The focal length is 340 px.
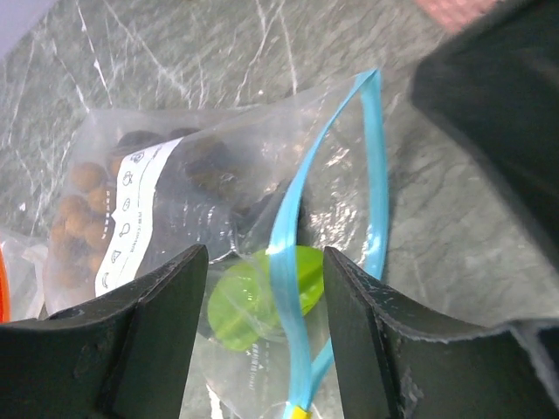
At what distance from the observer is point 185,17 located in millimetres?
378

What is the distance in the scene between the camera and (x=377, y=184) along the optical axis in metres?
0.25

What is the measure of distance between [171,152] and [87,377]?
0.16 meters

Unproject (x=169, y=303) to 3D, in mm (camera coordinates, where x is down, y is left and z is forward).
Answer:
(28, 33, 103)

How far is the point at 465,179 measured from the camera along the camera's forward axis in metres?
0.24

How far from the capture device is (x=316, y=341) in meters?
0.26

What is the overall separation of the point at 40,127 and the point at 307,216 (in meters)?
0.40

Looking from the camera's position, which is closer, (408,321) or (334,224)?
(408,321)

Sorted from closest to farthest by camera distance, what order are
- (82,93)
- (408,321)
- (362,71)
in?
(408,321), (362,71), (82,93)

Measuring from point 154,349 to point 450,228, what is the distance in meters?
0.21

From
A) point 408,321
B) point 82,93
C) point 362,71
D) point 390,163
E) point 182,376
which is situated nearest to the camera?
point 408,321

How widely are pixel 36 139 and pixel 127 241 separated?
360 mm

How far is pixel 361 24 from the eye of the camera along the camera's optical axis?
290mm

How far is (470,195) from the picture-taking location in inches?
9.18

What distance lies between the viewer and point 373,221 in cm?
25.3

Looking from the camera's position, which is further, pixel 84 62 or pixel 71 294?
pixel 84 62

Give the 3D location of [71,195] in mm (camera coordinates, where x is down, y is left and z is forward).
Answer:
(-14, 169, 276)

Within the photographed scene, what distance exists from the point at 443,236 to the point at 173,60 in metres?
0.33

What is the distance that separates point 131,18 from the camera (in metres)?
0.42

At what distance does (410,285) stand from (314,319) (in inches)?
2.95

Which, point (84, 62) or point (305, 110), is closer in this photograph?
point (305, 110)

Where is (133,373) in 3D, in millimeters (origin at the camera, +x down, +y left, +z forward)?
(38, 34, 79)

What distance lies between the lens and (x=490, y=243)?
8.79 inches
